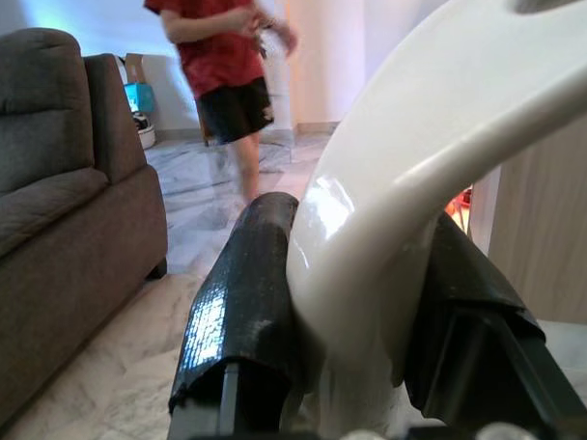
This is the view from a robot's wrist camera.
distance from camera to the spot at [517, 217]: 979 millimeters
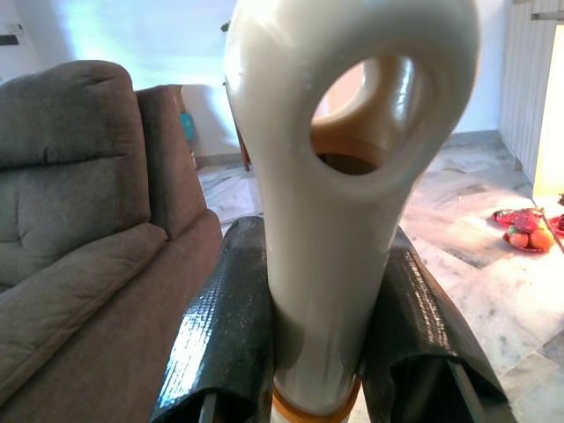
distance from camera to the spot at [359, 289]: 62 millimeters
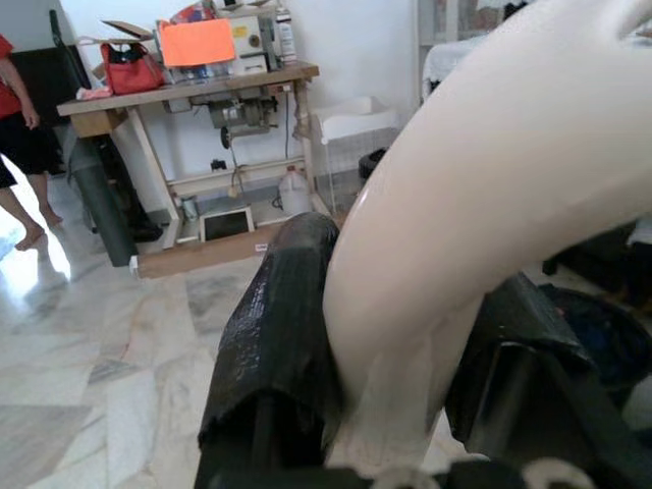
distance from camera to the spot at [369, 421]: 69 millimeters
